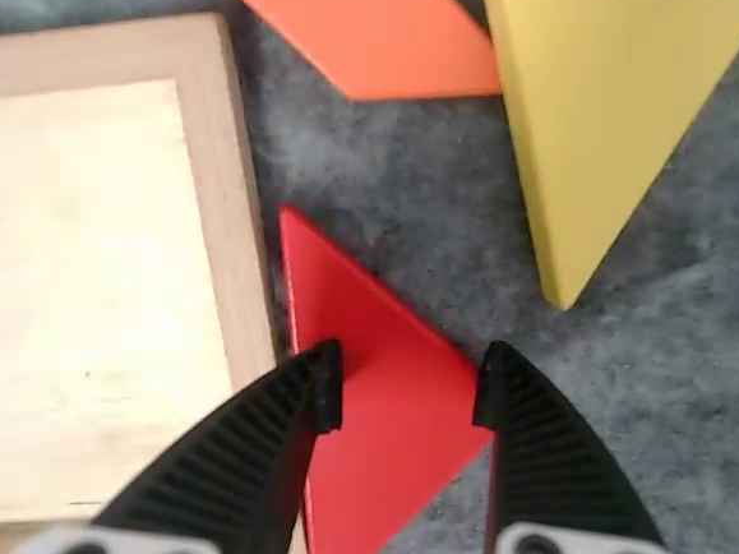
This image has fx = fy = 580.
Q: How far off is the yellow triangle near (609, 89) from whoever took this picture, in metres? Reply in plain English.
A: Depth: 0.104 m.
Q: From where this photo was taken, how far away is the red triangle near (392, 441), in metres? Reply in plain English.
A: Maybe 0.134 m.
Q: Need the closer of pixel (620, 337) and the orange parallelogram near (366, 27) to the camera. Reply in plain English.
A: The orange parallelogram near (366, 27) sits closer.
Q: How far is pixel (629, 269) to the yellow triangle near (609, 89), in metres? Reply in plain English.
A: My estimate is 0.042 m.
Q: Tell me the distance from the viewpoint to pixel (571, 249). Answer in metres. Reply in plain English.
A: 0.118 m, roughly.
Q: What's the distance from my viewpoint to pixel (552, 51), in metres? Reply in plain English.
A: Looks like 0.098 m.
